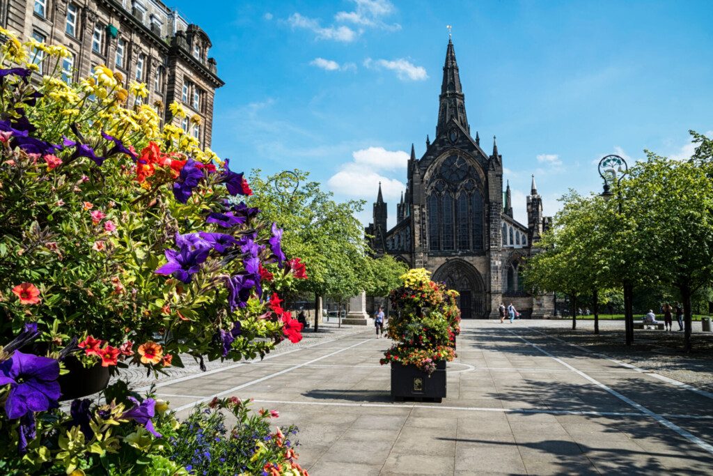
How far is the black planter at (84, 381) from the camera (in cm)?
236.1
